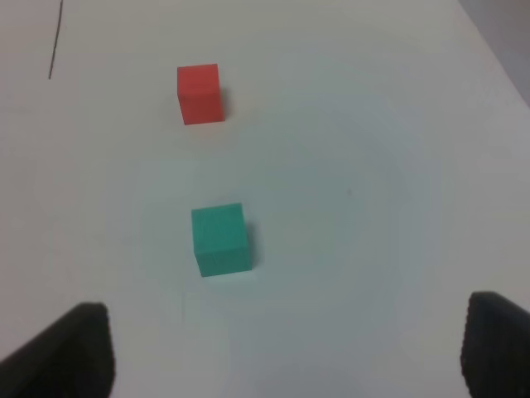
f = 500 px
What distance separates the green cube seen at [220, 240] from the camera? 38.0 cm
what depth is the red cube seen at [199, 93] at 47.8 cm
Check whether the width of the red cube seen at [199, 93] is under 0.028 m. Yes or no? No
